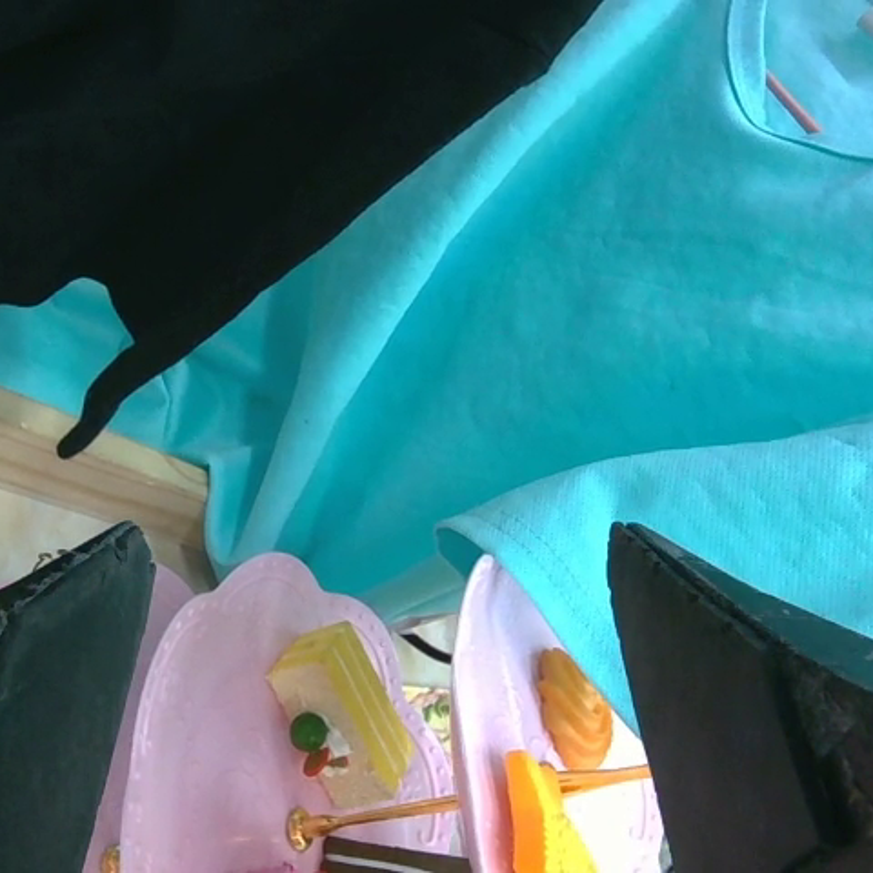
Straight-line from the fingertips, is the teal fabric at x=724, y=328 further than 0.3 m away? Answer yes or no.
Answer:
no
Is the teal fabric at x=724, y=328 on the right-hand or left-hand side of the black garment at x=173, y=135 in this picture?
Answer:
right
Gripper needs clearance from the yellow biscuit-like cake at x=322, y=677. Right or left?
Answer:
right
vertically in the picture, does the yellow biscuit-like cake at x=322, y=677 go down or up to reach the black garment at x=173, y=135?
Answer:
up
